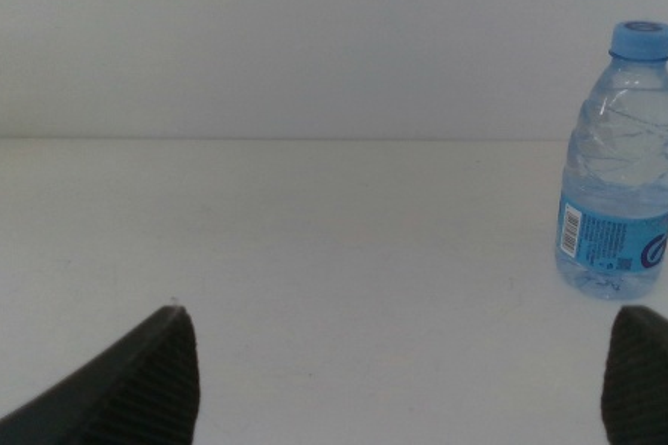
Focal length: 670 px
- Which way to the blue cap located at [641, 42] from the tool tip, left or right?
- right
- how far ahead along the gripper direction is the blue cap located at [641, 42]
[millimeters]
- ~255 millimeters
